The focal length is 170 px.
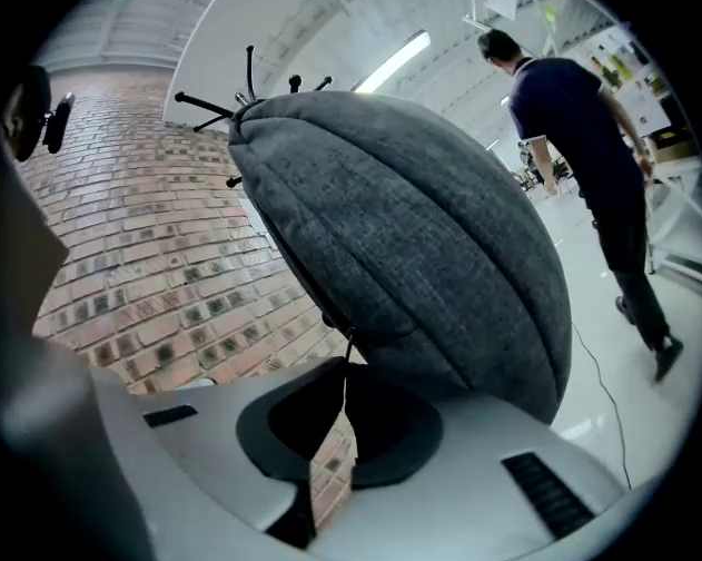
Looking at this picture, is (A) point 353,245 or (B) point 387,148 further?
(A) point 353,245

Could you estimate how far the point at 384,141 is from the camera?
0.07 m

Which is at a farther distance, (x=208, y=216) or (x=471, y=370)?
(x=208, y=216)

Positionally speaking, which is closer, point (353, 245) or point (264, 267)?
point (353, 245)

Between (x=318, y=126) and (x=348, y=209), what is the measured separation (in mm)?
55

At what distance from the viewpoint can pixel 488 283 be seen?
0.07 metres

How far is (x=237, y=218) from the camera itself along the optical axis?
1.982 feet

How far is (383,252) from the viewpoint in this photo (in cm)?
8.6

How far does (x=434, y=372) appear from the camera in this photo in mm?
86

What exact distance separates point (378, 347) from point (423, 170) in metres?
0.10

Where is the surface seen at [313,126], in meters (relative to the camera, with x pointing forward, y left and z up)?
(0.077, 0.022, 0.091)

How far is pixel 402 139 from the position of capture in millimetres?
65

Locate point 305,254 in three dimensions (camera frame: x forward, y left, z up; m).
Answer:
(0.102, 0.029, 0.016)

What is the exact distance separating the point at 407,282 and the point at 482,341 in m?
0.05

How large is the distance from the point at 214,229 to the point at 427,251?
28.26 inches

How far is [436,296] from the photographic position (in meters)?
0.08

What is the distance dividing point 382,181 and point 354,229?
0.03 metres

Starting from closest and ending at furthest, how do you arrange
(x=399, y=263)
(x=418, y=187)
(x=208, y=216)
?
(x=418, y=187)
(x=399, y=263)
(x=208, y=216)

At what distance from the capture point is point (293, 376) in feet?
0.25

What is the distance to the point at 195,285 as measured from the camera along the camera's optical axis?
0.39 metres

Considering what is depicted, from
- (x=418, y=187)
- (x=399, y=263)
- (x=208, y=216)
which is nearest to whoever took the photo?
(x=418, y=187)

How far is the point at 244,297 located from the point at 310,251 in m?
0.51

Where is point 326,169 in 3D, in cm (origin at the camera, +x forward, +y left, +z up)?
(7.1, 1.2, 5.3)
